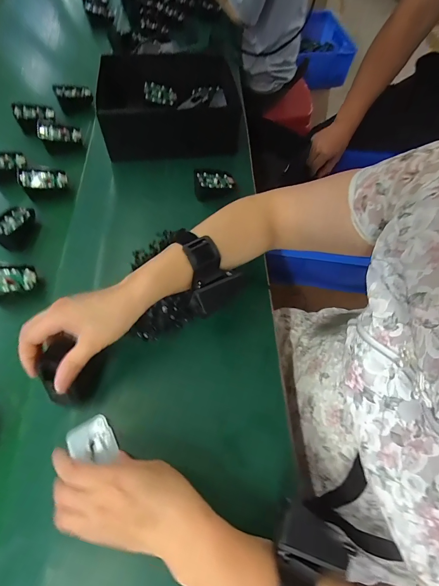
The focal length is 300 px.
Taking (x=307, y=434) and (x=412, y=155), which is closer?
(x=412, y=155)

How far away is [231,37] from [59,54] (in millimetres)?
1317

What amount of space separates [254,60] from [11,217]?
730 millimetres

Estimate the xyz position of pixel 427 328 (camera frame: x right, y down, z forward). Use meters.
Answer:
(0.140, 0.024, 0.203)

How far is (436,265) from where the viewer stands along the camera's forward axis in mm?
202

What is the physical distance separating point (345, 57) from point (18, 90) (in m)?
1.757

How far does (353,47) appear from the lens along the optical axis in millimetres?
1157

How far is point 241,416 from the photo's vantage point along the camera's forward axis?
360 mm

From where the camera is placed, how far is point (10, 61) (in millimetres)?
1573

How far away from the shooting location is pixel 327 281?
0.762 m

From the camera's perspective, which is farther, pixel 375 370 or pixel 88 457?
pixel 88 457

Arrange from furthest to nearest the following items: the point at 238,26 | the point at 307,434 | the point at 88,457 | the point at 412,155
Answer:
the point at 238,26
the point at 307,434
the point at 88,457
the point at 412,155

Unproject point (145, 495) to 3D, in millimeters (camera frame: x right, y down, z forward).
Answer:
(-61, 167, 247)

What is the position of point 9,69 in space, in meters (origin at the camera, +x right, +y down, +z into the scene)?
(-1.137, -1.206, 1.618)

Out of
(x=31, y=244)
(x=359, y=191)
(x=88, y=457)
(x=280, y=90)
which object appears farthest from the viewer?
(x=280, y=90)

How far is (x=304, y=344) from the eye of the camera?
47.7 cm

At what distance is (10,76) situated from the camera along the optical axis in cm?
165.2

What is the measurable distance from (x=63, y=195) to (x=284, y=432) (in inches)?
19.39

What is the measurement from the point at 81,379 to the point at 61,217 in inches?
11.80

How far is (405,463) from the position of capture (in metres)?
0.222

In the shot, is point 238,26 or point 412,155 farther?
point 238,26

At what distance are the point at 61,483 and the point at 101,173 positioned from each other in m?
0.449

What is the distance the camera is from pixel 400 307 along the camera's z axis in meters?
0.244
